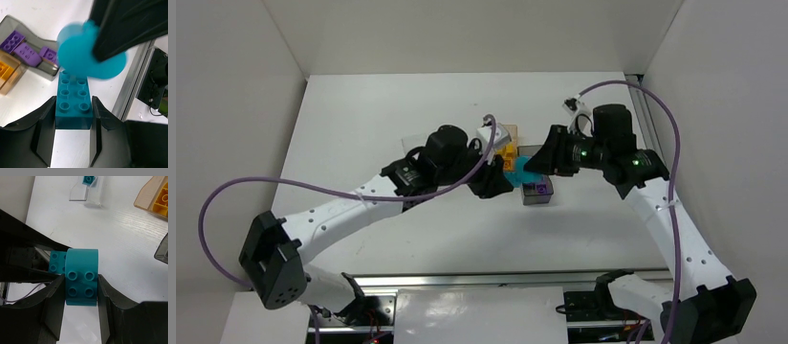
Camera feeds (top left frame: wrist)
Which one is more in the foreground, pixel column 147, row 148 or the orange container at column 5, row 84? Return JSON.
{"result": "pixel column 147, row 148"}
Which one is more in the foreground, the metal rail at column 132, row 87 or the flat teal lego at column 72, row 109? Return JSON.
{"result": "flat teal lego"}
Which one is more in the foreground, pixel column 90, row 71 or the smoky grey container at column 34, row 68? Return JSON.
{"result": "pixel column 90, row 71"}
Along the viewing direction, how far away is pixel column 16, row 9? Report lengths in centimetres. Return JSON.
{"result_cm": 37.3}
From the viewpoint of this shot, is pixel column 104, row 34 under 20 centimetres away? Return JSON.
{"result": true}
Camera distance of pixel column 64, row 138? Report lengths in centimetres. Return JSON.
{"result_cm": 33.3}
